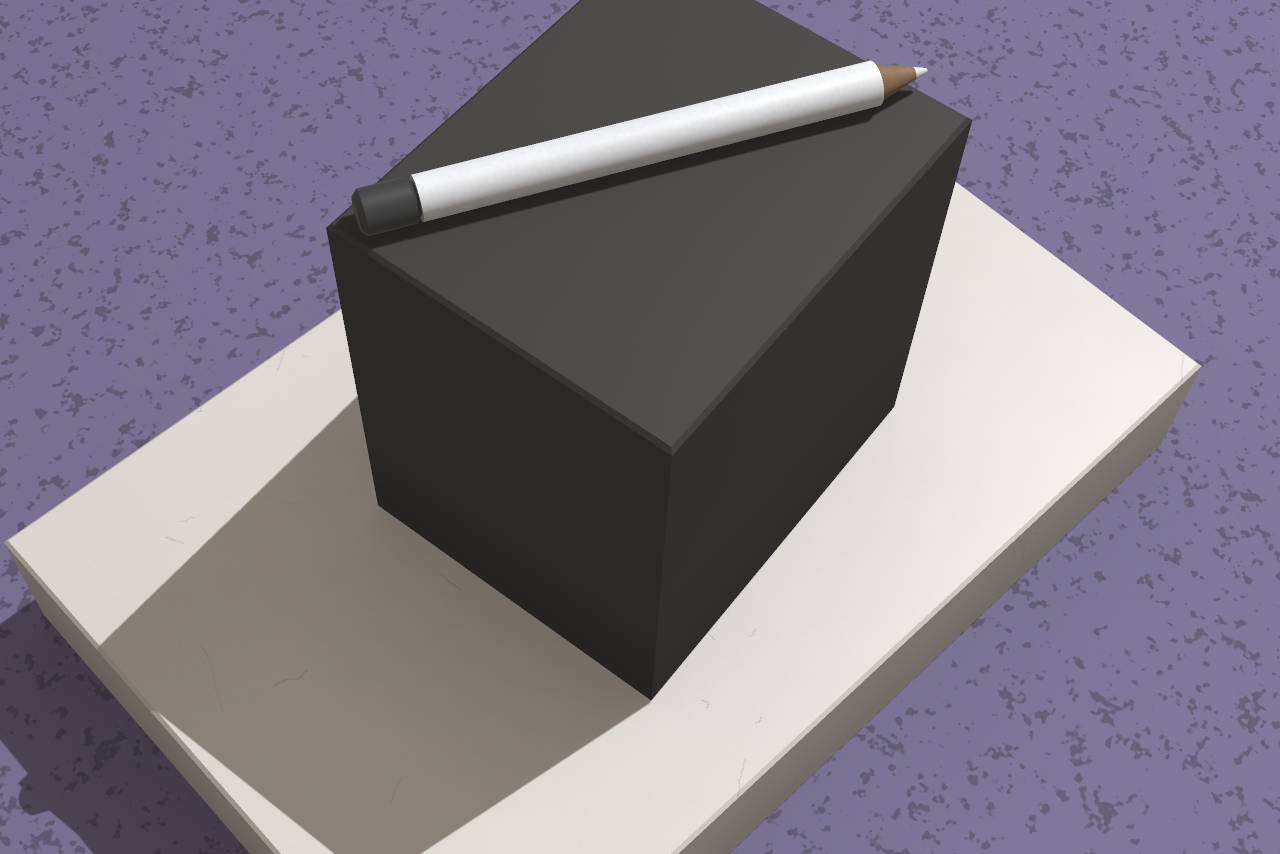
| the pen at column 625, row 145 distance to camera (inches) | 11.4 |
| further back: pixel column 260, row 753 or the box at column 644, row 325 | pixel column 260, row 753 |
| pixel column 804, row 147 distance from viewpoint (inches) | 11.8 |
| distance between the pen at column 625, row 145 and pixel column 804, row 147 (inches) | 1.2 |
| pixel column 279, row 293 depth beyond pixel column 482, row 728 (inches) | 3.8 |
